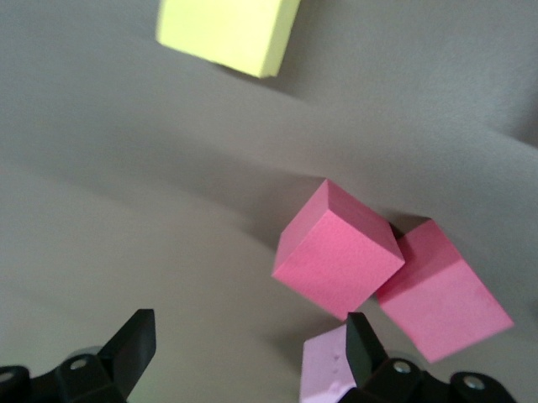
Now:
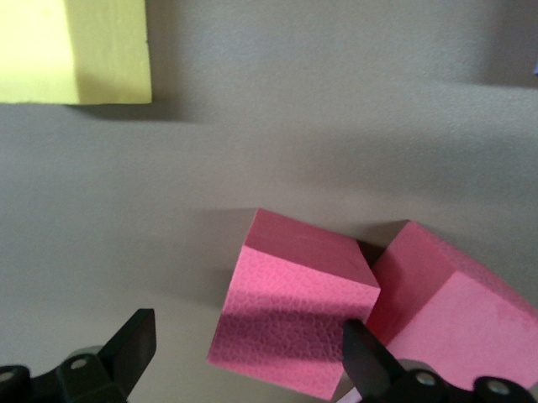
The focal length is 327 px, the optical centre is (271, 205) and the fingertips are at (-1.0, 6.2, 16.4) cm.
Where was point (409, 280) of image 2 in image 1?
[420, 261]
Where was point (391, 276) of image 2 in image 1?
[407, 254]
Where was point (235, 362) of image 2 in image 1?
[293, 281]
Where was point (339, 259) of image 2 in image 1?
[381, 234]
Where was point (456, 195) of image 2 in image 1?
[470, 210]
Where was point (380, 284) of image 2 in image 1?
[404, 258]
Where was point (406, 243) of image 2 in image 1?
[423, 234]
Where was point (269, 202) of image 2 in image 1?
[337, 177]
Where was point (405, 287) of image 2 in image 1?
[415, 265]
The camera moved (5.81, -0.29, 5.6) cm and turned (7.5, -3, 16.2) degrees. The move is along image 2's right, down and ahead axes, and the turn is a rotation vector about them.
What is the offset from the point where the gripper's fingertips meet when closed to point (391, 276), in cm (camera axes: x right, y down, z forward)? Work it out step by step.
Same point in image 1: (407, 254)
Lens distortion: small
Corrected for the turn = (407, 254) rotated by (-7.5, 3, -16.2) degrees = (445, 255)
Disparity in x = 445 - 391 = 54 px
Pixels from centre = 445 - 271 = 174 px
Depth = (focal length * move right - pixels from centre * move ahead) / disparity = (327 * 5.81 - 174 * 5.6) / 54 = (1899.87 - 974.4) / 54 = 925.47 / 54 = 17.1 cm
Right of the camera = (x - centre x) * depth / focal length = (391 - 271) * 17.1 / 327 = 6.3 cm
Down from the camera = (y - centre y) * depth / focal length = (276 - 205) * 17.1 / 327 = 3.7 cm
Offset = (right, down, depth) - fingertips = (6.3, 3.7, 17.1) - (-1.0, 6.2, 16.4) = (7.3, -2.5, 0.7) cm
Between the fingers? no
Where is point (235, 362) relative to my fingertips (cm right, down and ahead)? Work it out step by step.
Same point in image 1: (293, 281)
Lens distortion: small
Corrected for the turn = (293, 281) rotated by (-7.5, 3, -16.2) degrees = (339, 316)
Disparity in x = 339 - 235 = 104 px
Pixels from centre = 339 - 271 = 68 px
Depth = (focal length * move right - pixels from centre * move ahead) / disparity = (327 * 5.81 - 68 * 5.6) / 104 = (1899.87 - 380.8) / 104 = 1519.07 / 104 = 14.6 cm
Right of the camera = (x - centre x) * depth / focal length = (235 - 271) * 14.6 / 327 = -1.6 cm
Down from the camera = (y - centre y) * depth / focal length = (362 - 205) * 14.6 / 327 = 7.0 cm
Offset = (right, down, depth) - fingertips = (-1.6, 7.0, 14.6) - (-1.0, 6.2, 16.4) = (-0.6, 0.8, -1.8) cm
Between the fingers? yes
